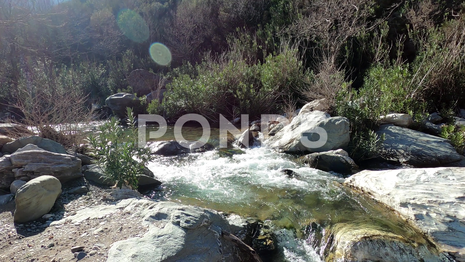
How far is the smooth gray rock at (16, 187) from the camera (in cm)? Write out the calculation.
Edges: (23, 180), (11, 193)
True size ≈ 21.3 cm
Apparent size = √((23 − 11)² + (193 − 180)²) = 18 px
Focal length ≈ 260 px
Depth = focal length × true size ÷ apparent size = 260 × 21.3 ÷ 18 = 307.7 cm
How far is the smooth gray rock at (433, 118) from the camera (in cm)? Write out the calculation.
Edges: (427, 120), (439, 115)
True size ≈ 30.3 cm
Apparent size = √((439 − 427)² + (120 − 115)²) = 13 px
Depth = focal length × true size ÷ apparent size = 260 × 30.3 ÷ 13 = 606.0 cm
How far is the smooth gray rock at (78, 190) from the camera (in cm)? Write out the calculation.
Edges: (67, 192), (88, 188)
True size ≈ 26.8 cm
Apparent size = √((88 − 67)² + (192 − 188)²) = 21 px
Depth = focal length × true size ÷ apparent size = 260 × 26.8 ÷ 21 = 331.8 cm
